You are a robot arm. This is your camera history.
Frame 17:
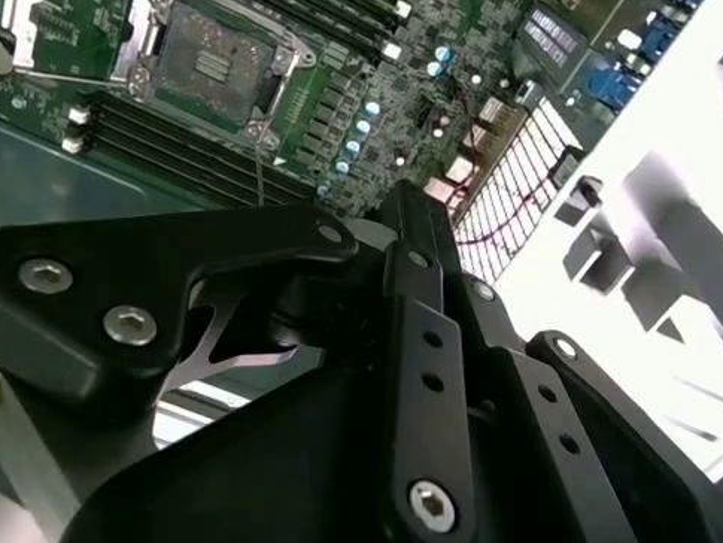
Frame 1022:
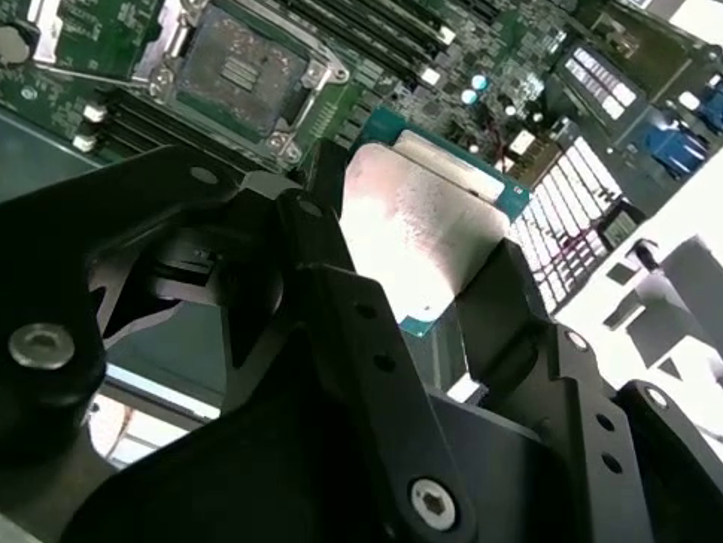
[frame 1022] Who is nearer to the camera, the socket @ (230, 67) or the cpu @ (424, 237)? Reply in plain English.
The cpu is the nearer one.
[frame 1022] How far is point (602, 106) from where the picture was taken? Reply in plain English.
That's 24.8 centimeters.
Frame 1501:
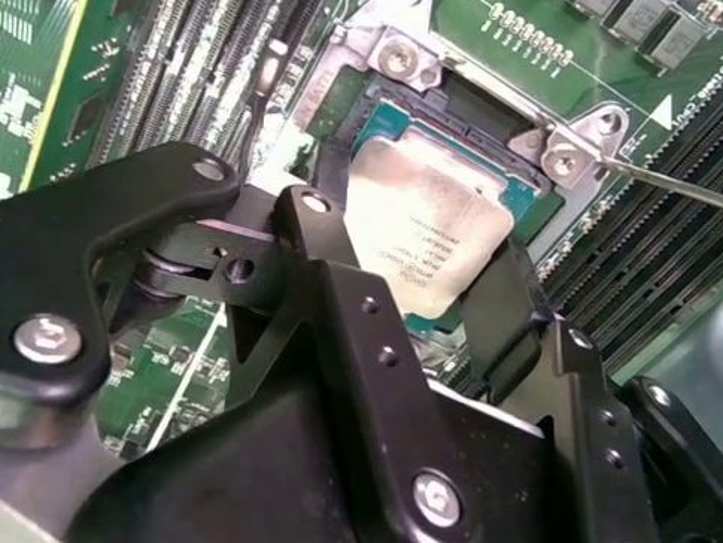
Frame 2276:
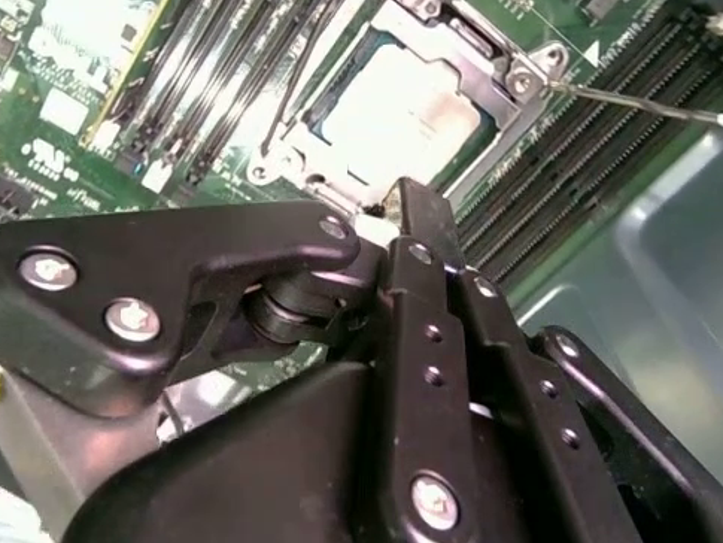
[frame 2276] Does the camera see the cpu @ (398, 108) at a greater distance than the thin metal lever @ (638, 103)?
yes
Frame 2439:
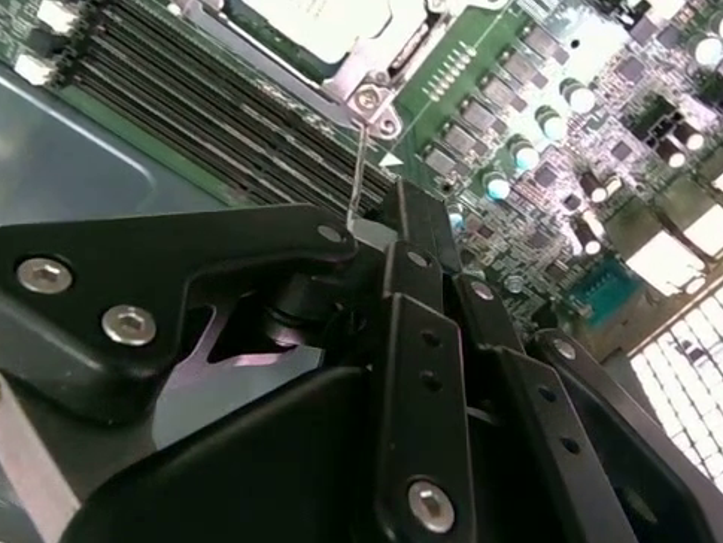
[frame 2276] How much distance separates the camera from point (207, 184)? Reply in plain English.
Estimated at 22.1 centimeters.
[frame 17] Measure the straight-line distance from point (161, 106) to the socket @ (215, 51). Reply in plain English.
I get 4.9 centimeters.
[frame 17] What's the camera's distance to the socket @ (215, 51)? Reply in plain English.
Maybe 32.8 centimeters.
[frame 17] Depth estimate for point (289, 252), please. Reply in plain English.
It's roughly 10.5 centimeters from the lens.
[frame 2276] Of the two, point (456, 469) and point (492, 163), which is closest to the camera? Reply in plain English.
Point (456, 469).
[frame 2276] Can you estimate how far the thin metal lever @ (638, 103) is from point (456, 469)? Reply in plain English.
About 12.4 centimeters, straight-line.
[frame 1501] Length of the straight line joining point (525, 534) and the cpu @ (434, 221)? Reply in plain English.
Just about 8.6 centimeters.
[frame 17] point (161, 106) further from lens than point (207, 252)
yes
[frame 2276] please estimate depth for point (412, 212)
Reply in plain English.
Roughly 14.7 centimeters from the viewpoint.
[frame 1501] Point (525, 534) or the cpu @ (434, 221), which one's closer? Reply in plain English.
That would be point (525, 534).
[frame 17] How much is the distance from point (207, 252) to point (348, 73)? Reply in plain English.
My estimate is 26.3 centimeters.
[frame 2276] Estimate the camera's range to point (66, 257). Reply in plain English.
Point (66, 257) sits about 7.7 centimeters away.
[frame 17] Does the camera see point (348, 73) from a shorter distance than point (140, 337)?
no
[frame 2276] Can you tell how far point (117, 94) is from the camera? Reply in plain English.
I'd estimate 17.1 centimeters.
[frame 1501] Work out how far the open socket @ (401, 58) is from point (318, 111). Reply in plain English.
About 2.4 centimeters.
